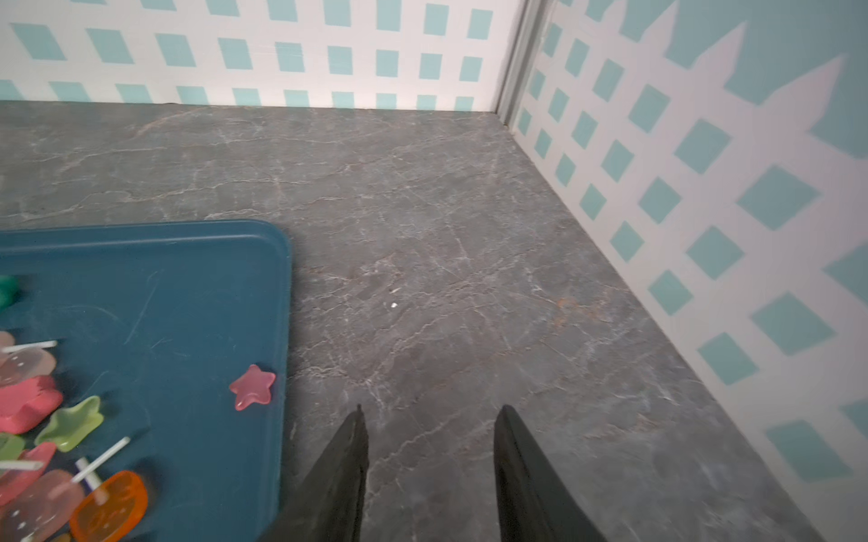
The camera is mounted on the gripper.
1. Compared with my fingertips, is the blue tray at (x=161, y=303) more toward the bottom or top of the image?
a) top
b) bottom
a)
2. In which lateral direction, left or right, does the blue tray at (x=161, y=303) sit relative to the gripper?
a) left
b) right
a)
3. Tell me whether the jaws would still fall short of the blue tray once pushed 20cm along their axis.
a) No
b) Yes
a)
